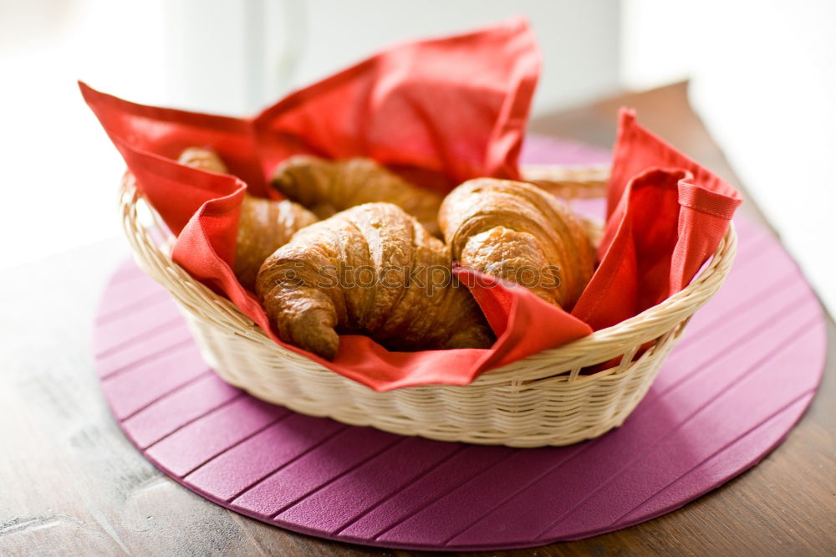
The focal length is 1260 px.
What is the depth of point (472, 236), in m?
0.63
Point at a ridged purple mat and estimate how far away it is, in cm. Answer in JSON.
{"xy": [475, 482], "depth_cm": 60.0}
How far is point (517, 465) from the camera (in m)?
0.61
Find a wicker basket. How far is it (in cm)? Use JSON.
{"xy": [442, 409], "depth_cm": 60.2}
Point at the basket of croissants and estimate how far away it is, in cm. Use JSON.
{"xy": [413, 310], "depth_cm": 61.5}
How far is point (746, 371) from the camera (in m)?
0.67
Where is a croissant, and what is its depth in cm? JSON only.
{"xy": [368, 285], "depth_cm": 61.0}
